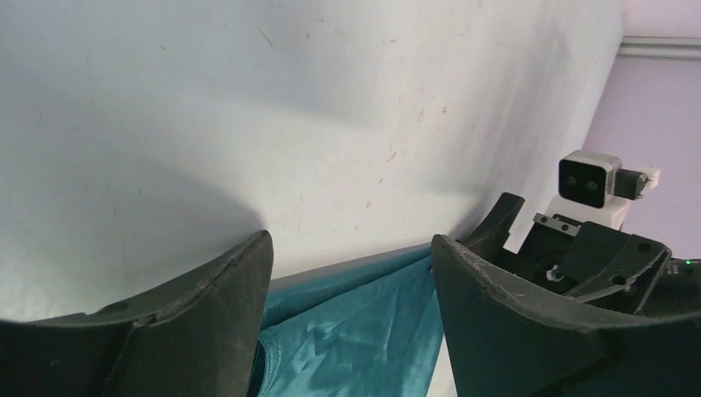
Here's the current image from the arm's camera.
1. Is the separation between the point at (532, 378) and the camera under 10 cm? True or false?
true
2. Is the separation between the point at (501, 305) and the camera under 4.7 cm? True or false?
false
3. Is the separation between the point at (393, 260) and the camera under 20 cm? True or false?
false
